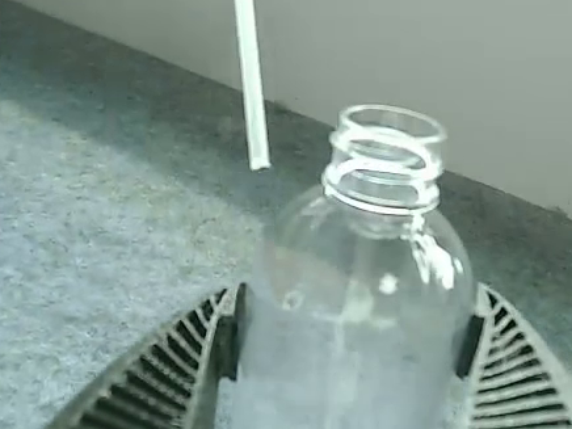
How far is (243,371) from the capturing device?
0.405 ft

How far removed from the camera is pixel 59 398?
0.835 ft

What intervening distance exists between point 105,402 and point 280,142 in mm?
396

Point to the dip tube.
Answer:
(243, 15)

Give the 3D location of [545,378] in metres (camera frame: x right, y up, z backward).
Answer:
(0.042, -0.027, -0.096)

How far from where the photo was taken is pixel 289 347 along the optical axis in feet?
0.37

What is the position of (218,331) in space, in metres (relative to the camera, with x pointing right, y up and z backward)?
(-0.013, -0.023, -0.116)

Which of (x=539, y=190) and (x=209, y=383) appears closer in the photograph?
(x=209, y=383)

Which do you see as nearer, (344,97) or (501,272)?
(501,272)

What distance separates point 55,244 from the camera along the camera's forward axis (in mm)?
332

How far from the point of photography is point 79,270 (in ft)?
1.04

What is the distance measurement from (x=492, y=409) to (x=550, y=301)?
0.30m

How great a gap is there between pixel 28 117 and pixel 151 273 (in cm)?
19.7

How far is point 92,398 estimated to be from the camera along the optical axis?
91mm

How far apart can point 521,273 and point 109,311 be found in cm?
25.3

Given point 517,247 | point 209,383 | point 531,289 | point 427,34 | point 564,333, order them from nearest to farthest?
point 209,383 < point 564,333 < point 531,289 < point 517,247 < point 427,34

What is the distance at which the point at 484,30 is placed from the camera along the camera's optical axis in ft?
1.39

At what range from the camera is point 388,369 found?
109 mm
